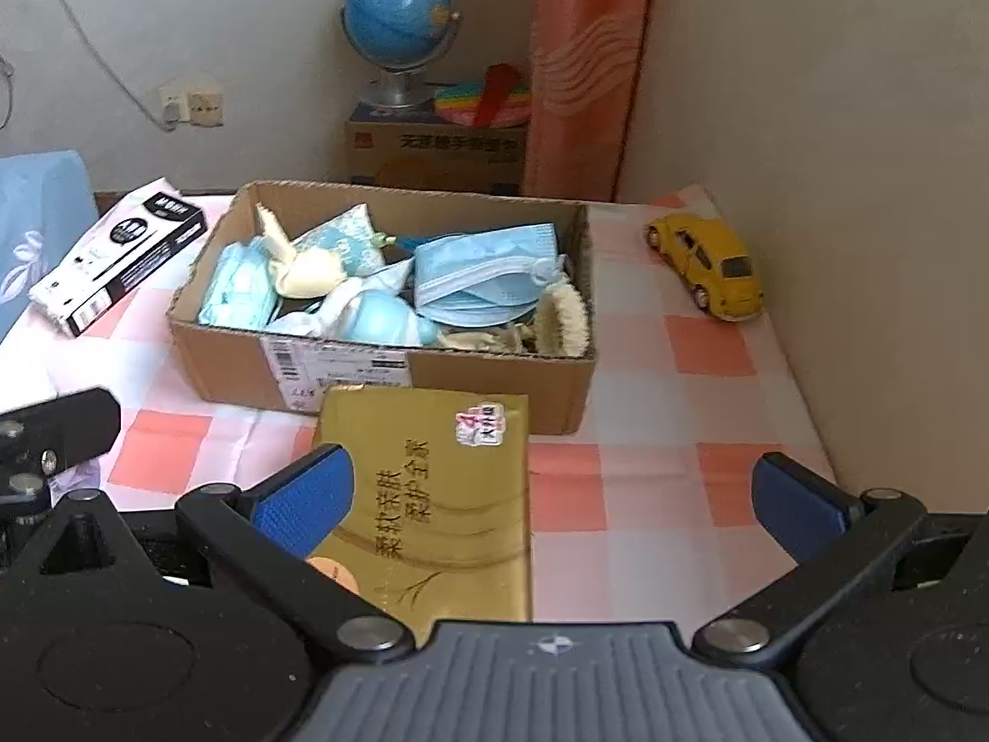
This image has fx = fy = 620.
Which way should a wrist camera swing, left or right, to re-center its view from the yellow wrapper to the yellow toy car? right
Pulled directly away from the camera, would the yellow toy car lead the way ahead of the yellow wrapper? yes
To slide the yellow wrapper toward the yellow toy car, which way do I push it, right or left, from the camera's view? right
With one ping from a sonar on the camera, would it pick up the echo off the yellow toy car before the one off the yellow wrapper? no
